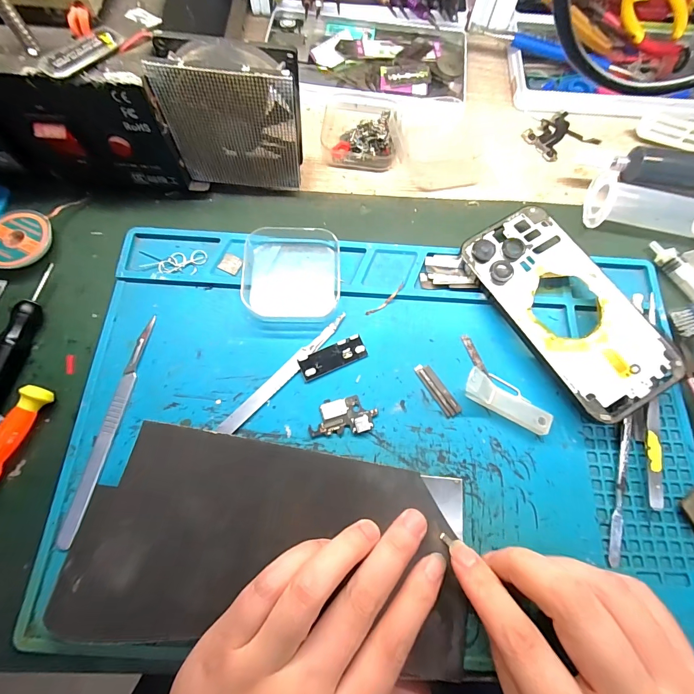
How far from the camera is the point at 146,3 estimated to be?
208 mm

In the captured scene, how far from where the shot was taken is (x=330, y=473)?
21.4 centimetres

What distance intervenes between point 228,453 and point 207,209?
18.3 cm

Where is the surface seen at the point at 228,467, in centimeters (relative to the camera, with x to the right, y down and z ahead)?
(-6.3, 6.5, 19.4)

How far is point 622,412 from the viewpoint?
0.701ft

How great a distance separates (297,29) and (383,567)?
0.429m

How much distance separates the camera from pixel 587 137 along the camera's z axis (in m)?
0.310

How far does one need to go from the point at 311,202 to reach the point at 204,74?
0.343 feet

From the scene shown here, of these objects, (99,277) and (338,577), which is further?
(99,277)

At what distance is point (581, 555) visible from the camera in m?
0.203

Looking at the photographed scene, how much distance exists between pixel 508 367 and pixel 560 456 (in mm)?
61

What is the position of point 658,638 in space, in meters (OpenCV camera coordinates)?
(0.127, 0.119, 0.148)

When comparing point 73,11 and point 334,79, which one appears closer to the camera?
point 73,11

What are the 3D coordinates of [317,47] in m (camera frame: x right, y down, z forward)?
(-0.026, -0.264, 0.318)

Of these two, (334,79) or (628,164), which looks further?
(334,79)

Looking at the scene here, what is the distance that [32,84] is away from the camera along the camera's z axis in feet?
0.625

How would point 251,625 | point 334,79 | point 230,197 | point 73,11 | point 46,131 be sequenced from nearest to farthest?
point 251,625 → point 73,11 → point 46,131 → point 230,197 → point 334,79

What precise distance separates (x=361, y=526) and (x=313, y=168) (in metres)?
0.259

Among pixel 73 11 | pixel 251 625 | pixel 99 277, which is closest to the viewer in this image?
pixel 251 625

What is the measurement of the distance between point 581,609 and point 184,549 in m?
0.178

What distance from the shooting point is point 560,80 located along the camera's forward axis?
1.052 feet

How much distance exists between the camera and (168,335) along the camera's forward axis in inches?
9.30

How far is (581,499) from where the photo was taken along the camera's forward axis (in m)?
0.214
